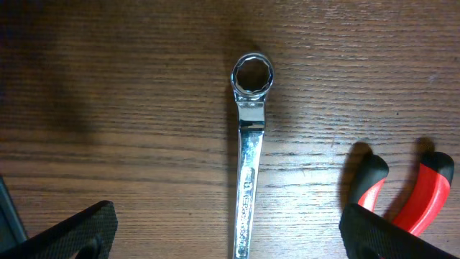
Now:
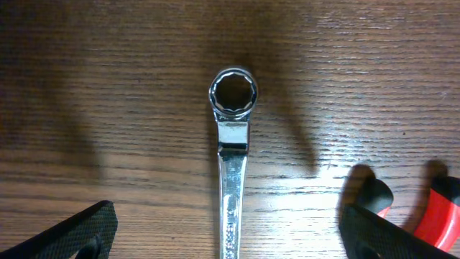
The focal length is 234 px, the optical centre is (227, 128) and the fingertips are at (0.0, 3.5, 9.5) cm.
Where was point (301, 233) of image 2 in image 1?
[306, 207]
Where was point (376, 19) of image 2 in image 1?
[374, 11]
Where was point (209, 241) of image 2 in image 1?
[223, 216]
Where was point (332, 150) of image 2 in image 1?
[335, 128]
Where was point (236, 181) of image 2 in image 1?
[254, 157]
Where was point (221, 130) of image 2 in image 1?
[241, 109]
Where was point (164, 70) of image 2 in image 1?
[190, 56]
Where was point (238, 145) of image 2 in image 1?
[257, 123]
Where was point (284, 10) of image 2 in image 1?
[297, 3]
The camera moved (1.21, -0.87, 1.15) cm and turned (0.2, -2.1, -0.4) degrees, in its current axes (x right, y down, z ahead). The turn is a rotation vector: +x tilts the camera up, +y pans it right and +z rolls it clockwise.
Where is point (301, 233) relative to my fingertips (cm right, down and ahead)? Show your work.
In image 1: (306, 207)
Lens distortion: small
Corrected for the turn = (306, 207) rotated by (-0.2, 2.1, 0.4) degrees = (315, 210)
Disparity in y = 210 - 233 = -23 px
Pixels from centre = 210 - 128 = 82 px
Depth = (focal length · move down - pixels from centre · move ahead) / disparity = (234 · (-0.87) - 82 · 1.15) / (-23) = (-203.58 - 94.3) / (-23) = -297.88 / (-23) = 13.0 cm
Right of the camera = (x - centre x) · depth / focal length = (301 - 227) · 13.0 / 234 = 4.1 cm
Down from the camera = (y - centre y) · depth / focal length = (233 - 128) · 13.0 / 234 = 5.8 cm
From the fingertips = (right, down, depth) - fingertips = (4.1, 5.8, 13.0) - (0.0, 3.5, 9.5) = (4.1, 2.3, 3.5) cm
Would the fingertips close on that exact spot? no
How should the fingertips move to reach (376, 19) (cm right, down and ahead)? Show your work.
In image 1: (374, 11)
Lens distortion: small
Corrected for the turn = (374, 11) rotated by (-0.2, 2.1, 0.4) degrees = (387, 10)
Disparity in x = 387 - 376 = 11 px
Pixels from centre = 387 - 227 = 160 px
Depth = (focal length · move right - pixels from centre · move ahead) / disparity = (234 · 1.21 - 160 · 1.15) / 11 = (283.14 - 184) / 11 = 99.14 / 11 = 9.0 cm
Right of the camera = (x - centre x) · depth / focal length = (376 - 227) · 9.0 / 234 = 5.7 cm
Down from the camera = (y - centre y) · depth / focal length = (19 - 128) · 9.0 / 234 = -4.2 cm
From the fingertips = (right, down, depth) - fingertips = (5.7, -4.2, 9.0) - (0.0, 3.5, 9.5) = (5.7, -7.7, -0.5) cm
Would the fingertips close on that exact spot? no
